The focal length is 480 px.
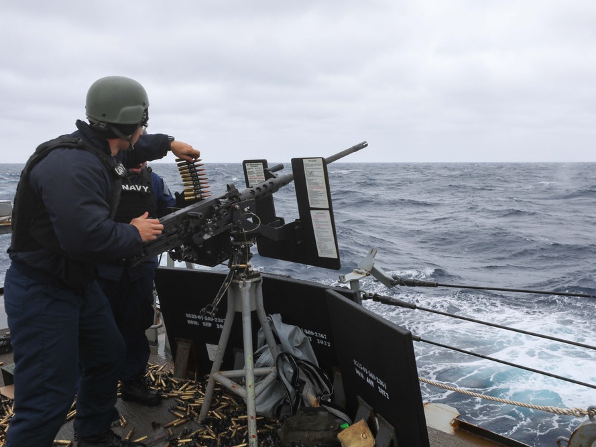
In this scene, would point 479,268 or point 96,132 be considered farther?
point 479,268

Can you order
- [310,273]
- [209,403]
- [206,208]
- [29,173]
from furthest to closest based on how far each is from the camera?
1. [310,273]
2. [209,403]
3. [206,208]
4. [29,173]

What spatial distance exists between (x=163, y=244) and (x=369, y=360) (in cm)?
136

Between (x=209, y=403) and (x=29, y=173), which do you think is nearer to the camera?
(x=29, y=173)

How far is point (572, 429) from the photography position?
602 cm

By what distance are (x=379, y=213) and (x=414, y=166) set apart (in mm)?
52847

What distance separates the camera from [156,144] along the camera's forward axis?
3451 mm

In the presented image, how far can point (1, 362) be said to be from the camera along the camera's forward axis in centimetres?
489

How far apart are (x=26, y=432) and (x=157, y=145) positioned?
193cm

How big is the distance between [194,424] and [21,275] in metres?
1.72

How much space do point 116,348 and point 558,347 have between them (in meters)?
8.07

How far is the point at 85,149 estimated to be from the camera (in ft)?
7.88

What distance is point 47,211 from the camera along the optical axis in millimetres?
2294

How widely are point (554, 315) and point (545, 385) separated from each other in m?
2.87

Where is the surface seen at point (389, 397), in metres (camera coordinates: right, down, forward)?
(0.51, 0.97, 2.68)

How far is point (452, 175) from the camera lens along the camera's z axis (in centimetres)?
4518

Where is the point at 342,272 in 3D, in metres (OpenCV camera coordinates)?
(1.15, 1.25, 12.34)

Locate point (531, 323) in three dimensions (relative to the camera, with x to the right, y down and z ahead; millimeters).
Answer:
(4507, 1930, 9303)

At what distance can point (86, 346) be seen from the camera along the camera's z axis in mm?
2961

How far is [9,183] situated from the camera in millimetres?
32520

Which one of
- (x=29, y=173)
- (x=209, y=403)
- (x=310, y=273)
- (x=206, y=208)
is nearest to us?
(x=29, y=173)

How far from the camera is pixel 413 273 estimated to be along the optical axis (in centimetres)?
1230

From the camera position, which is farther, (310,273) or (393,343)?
(310,273)
